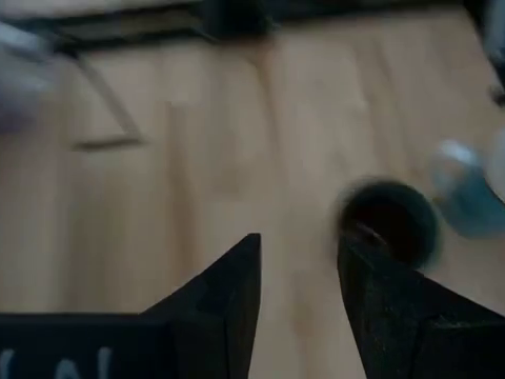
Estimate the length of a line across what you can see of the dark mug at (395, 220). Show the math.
Actual span: about 8.9 cm
Edges: (346, 199), (437, 238)
Span in pixels = sqrt((437 - 346)^2 + (238 - 199)^2) = 99 px
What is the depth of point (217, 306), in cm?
6.2
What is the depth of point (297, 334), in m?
0.381
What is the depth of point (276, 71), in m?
0.507
